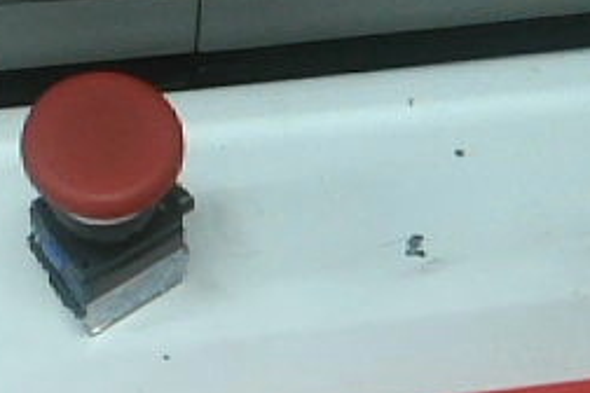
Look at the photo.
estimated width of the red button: 3.7 centimeters
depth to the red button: 26.6 centimeters
